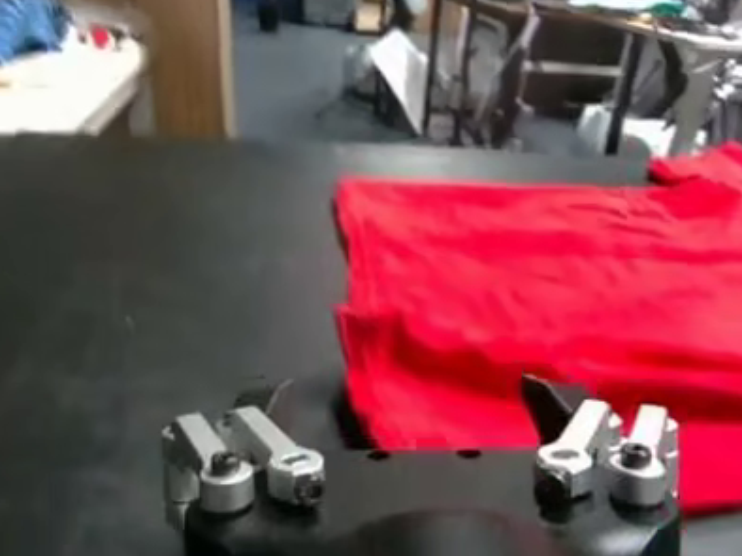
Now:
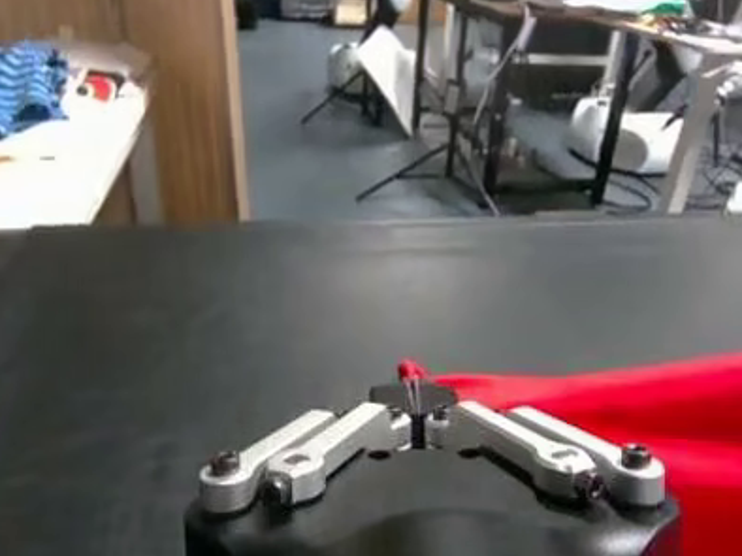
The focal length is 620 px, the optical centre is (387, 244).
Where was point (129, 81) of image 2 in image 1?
[128, 38]
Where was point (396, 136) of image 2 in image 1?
[405, 135]
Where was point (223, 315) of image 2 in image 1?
[172, 197]
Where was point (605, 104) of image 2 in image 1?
[610, 109]
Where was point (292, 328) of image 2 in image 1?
[232, 209]
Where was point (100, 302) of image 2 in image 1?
[66, 182]
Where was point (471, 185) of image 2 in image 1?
hidden
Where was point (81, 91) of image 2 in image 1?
[81, 39]
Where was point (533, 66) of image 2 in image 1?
[547, 75]
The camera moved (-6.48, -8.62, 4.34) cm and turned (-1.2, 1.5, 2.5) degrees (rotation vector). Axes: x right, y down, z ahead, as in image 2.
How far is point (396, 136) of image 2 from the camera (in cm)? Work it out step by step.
In image 1: (405, 135)
Lens distortion: small
Without the rotation = (405, 135) rotated by (1.2, -1.5, -2.5) degrees = (384, 121)
Shift in y = 121 − 136 = -15 px
Pixels from centre = 121 − 244 = -123 px
Depth = (focal length × move down − pixels from centre × move ahead) / shift = (620 × (-8.62) − (-123) × 4.34) / (-15) = (-5344.4 − (-533.82)) / (-15) = -4810.58 / (-15) = 320.7 cm
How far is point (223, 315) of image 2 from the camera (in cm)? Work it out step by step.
In image 1: (172, 197)
Lens distortion: small
Without the rotation = (172, 197) rotated by (1.2, -1.5, -2.5) degrees = (151, 193)
Shift in y = 193 − 315 = -122 px
Pixels from centre = 193 − 244 = -51 px
Depth = (focal length × move down − pixels from centre × move ahead) / shift = (620 × (-8.62) − (-51) × 4.34) / (-122) = (-5344.4 − (-221.34)) / (-122) = -5123.06 / (-122) = 42.0 cm
